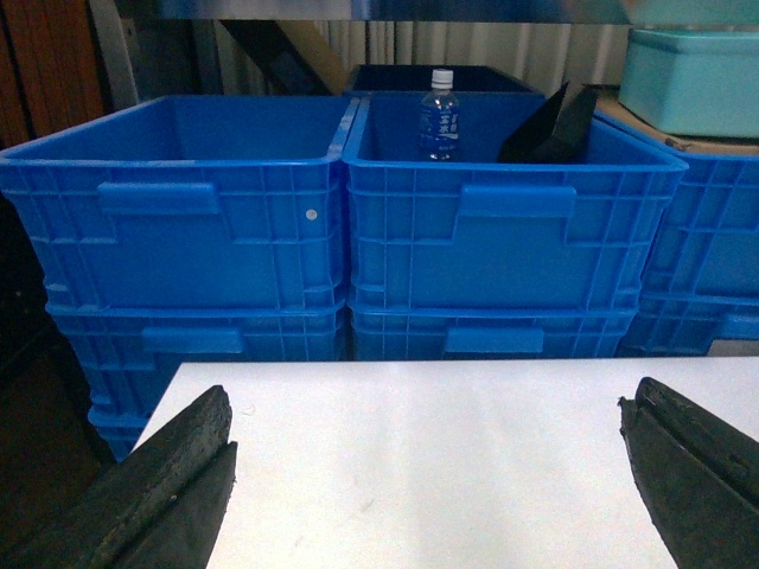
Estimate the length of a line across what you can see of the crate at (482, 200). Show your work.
Actual size ≈ 29.3 cm
Opposite edges: (351, 200), (667, 202)
Size in the image = √((667 - 351)² + (202 - 200)²) = 316 px
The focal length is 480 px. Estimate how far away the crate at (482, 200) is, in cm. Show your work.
Depth = focal length · actual size / size in the image = 480 · 29.3 / 316 = 44.5 cm
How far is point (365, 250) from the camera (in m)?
0.466
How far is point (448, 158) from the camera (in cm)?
74.0
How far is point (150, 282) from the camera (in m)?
0.471
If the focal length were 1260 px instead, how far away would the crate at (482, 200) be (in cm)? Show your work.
Depth = focal length · actual size / size in the image = 1260 · 29.3 / 316 = 116.8 cm
